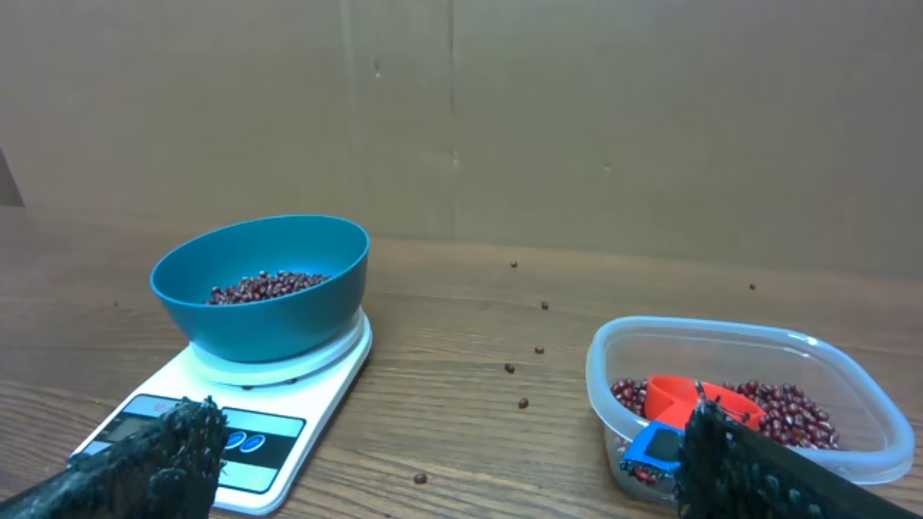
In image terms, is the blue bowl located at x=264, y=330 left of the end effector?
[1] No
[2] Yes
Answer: [2]
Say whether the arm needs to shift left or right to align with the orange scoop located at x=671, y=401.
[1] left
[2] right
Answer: [2]
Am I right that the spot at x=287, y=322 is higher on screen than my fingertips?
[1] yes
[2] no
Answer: [1]
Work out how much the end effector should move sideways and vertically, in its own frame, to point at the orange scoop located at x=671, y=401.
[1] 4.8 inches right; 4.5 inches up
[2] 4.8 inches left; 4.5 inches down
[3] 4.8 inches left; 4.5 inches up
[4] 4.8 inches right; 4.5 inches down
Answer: [4]
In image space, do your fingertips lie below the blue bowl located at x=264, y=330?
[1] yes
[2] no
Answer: [1]
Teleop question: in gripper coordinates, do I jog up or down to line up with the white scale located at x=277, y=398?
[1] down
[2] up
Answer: [1]
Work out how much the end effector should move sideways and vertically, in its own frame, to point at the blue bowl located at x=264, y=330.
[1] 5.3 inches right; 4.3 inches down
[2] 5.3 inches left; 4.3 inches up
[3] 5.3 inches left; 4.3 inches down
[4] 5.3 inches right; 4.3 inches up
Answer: [3]
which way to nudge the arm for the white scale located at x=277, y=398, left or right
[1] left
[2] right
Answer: [1]
